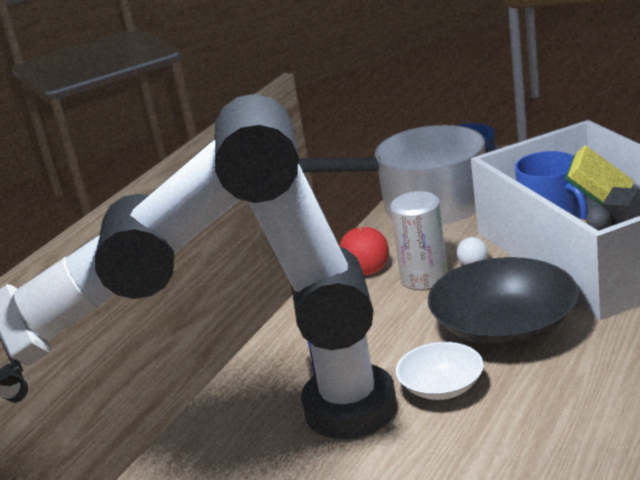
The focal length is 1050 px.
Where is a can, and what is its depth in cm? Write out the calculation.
Location: (419, 239)
Endpoints: (413, 192), (426, 288)
Span in pixels = √((426 - 413)² + (288 - 192)²) = 97 px
Real span ≈ 13.2 cm
Distance = focal length × real span / span in pixels = 1050 × 13.2 / 97 = 142.9 cm
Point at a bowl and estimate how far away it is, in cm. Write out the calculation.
Location: (439, 370)
Endpoints: (396, 371), (481, 371)
Span in pixels = 481 - 396 = 85 px
Real span ≈ 9.9 cm
Distance = focal length × real span / span in pixels = 1050 × 9.9 / 85 = 122.3 cm
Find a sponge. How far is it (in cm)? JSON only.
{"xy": [595, 175], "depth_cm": 141.1}
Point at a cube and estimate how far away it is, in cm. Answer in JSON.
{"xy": [622, 204], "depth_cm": 135.1}
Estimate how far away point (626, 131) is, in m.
3.255
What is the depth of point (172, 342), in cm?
173.4
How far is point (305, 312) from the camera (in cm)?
110.9
